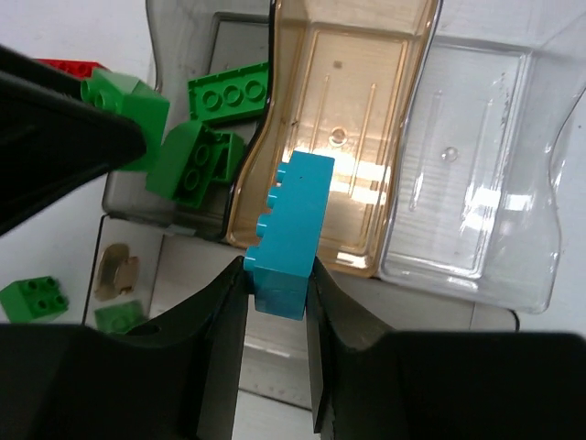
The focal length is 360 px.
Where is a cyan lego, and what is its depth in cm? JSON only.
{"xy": [288, 229], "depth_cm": 12.8}
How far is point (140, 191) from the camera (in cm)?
21.9
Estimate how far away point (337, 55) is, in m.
0.244
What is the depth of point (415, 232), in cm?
23.3
